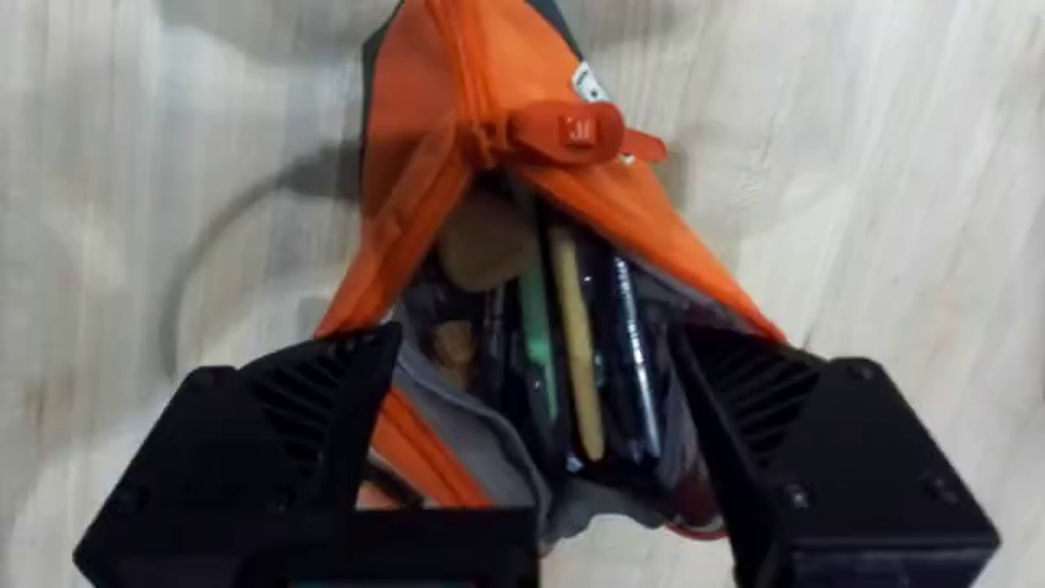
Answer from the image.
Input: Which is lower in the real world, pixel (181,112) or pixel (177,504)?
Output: Pixel (181,112)
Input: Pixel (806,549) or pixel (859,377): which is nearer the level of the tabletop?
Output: Pixel (859,377)
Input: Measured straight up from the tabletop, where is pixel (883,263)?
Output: 0 mm
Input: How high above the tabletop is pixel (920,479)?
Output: 187 mm
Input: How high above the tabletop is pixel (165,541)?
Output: 184 mm
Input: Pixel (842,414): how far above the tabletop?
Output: 172 mm
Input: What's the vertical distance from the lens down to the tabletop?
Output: 259 mm
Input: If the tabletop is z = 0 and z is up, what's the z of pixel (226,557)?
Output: 188 mm
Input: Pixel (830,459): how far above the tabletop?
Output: 181 mm
